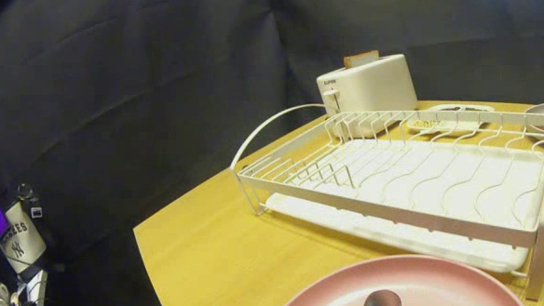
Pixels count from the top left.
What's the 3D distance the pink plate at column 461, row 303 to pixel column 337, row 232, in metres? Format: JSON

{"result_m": 0.193}

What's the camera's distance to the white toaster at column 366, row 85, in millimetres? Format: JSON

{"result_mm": 558}

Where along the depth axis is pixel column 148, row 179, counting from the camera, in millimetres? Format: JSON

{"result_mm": 960}

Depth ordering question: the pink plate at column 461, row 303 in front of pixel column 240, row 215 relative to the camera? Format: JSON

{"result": true}

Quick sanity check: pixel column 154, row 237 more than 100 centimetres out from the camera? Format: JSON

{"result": false}

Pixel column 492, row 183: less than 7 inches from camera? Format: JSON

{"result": false}

